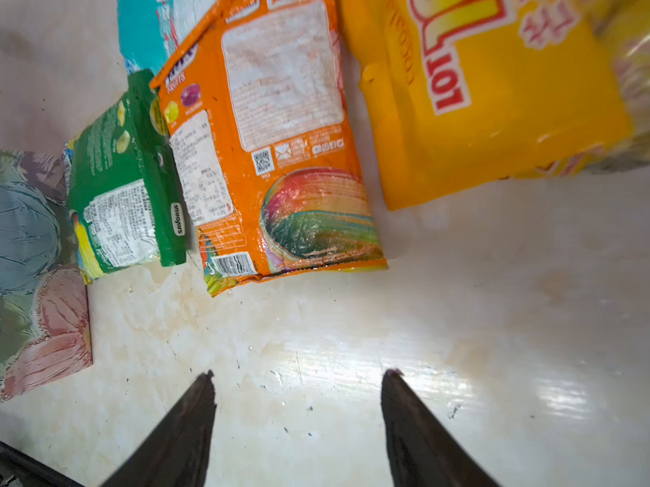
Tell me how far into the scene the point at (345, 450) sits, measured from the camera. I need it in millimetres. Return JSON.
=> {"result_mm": 171}
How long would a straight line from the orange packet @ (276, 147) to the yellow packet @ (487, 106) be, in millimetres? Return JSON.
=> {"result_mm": 91}
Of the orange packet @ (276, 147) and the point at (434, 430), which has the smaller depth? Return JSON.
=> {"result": "point at (434, 430)"}
